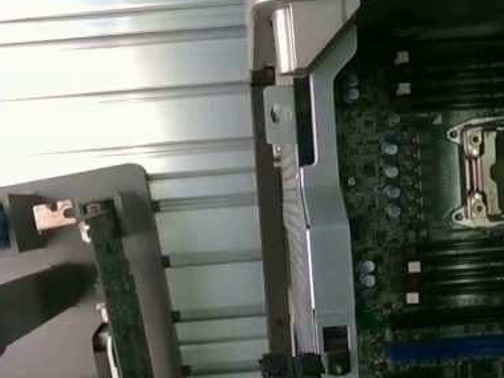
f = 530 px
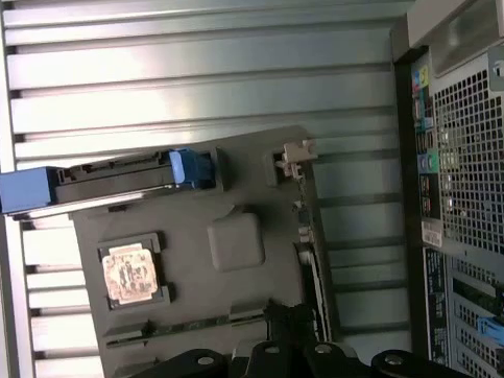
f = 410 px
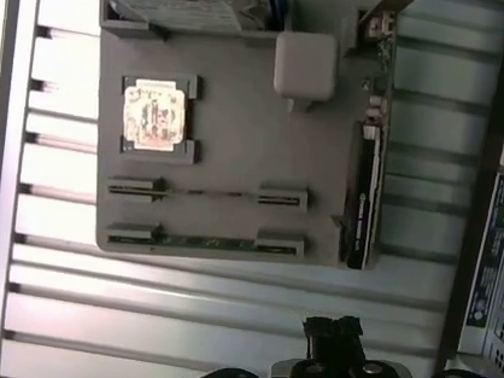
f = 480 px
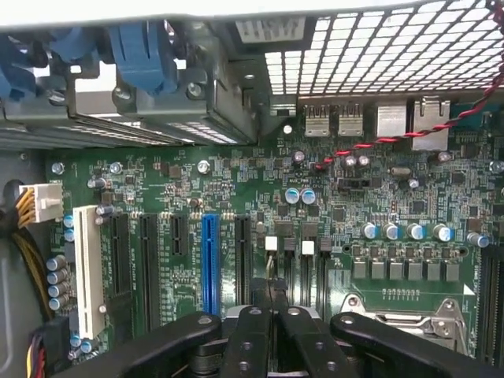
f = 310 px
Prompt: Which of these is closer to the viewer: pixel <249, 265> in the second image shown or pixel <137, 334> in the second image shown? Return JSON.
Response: {"estimate": "pixel <249, 265> in the second image shown"}

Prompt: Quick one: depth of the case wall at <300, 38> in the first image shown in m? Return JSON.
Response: {"estimate_m": 0.207}

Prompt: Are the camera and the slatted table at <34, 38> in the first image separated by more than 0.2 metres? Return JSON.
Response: {"estimate": true}

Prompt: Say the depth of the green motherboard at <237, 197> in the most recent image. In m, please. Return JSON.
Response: {"estimate_m": 0.193}

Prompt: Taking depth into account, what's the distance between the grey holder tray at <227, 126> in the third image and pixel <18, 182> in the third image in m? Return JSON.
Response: {"estimate_m": 0.169}

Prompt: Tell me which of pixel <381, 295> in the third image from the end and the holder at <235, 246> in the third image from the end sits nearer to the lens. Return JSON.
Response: {"estimate": "holder at <235, 246> in the third image from the end"}

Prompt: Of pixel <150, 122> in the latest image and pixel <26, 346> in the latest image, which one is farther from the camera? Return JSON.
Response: {"estimate": "pixel <26, 346> in the latest image"}

